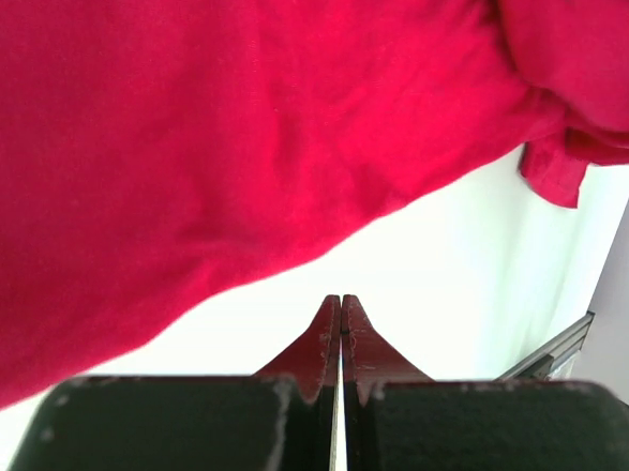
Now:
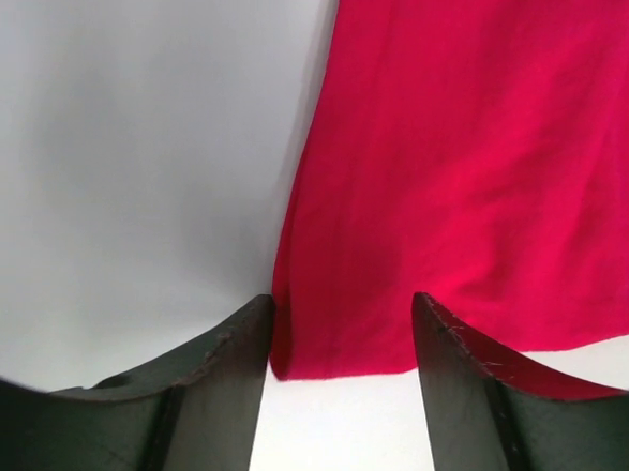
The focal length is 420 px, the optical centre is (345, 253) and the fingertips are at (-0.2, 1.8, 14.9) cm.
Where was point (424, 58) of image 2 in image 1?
out of view
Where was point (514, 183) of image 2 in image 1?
[182, 108]
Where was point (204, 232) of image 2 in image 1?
out of view
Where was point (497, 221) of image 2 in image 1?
[182, 153]
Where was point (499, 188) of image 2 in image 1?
[167, 118]
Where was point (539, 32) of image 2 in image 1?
out of view
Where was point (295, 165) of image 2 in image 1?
out of view
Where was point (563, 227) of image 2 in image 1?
[261, 143]
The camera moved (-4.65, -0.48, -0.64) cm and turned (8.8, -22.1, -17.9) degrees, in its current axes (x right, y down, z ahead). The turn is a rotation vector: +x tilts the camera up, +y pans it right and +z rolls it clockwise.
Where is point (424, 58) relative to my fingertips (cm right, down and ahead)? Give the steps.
In image 1: out of view, so can't triangulate
Depth ≈ 13.1 cm
Right of the camera = (x − centre x) × depth ÷ focal length = (424 − 345) × 13.1 ÷ 420 = 2.5 cm
Down from the camera = (y − centre y) × depth ÷ focal length = (58 − 253) × 13.1 ÷ 420 = -6.1 cm
Offset = (right, down, depth) − fingertips = (2.5, -6.1, 13.1) − (-0.2, 1.8, 14.9) = (2.7, -7.9, -1.8) cm
Between the fingers? no
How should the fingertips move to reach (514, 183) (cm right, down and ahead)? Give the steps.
In image 1: (182, 108)
Lens distortion: small
Without the rotation = (182, 108) rotated by (-8.8, 22.1, 17.9) degrees = (390, 167)
Disparity in x = 390 − 514 = -124 px
Pixels from centre = 390 − 345 = 45 px
Depth = (focal length × move right − pixels from centre × move ahead) ÷ disparity = (420 × (-4.65) − 45 × (-0.64)) ÷ (-124) = (-1953 − (-28.8)) ÷ (-124) = -1924.2 ÷ (-124) = 15.5 cm
Right of the camera = (x − centre x) × depth ÷ focal length = (514 − 345) × 15.5 ÷ 420 = 6.2 cm
Down from the camera = (y − centre y) × depth ÷ focal length = (183 − 253) × 15.5 ÷ 420 = -2.6 cm
Offset = (right, down, depth) − fingertips = (6.2, -2.6, 15.5) − (-0.2, 1.8, 14.9) = (6.4, -4.4, 0.6) cm
Between the fingers? no
